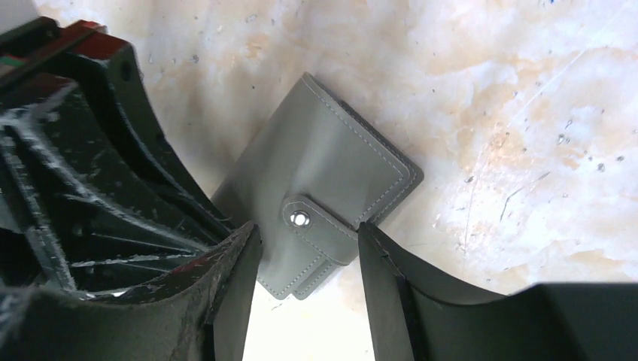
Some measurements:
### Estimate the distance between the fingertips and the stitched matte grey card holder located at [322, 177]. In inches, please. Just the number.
1.0

